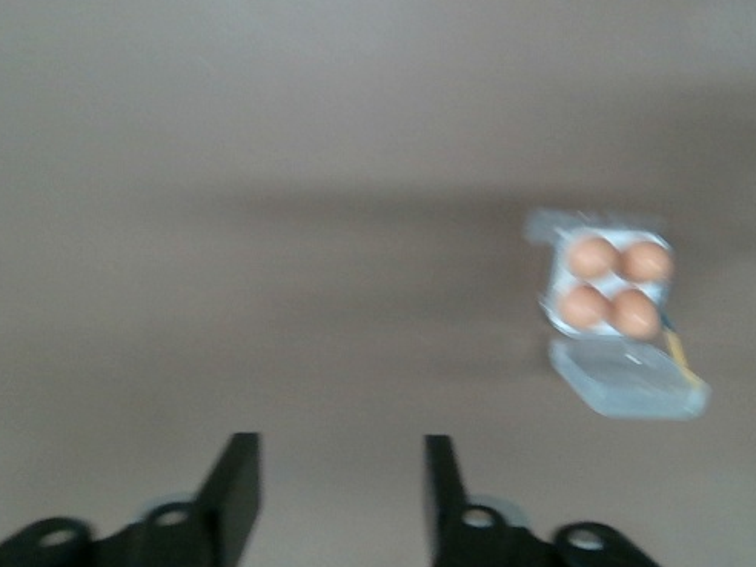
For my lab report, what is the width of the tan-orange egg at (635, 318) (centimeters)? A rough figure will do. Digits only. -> 4
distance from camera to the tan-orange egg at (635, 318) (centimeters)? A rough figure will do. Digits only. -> 53
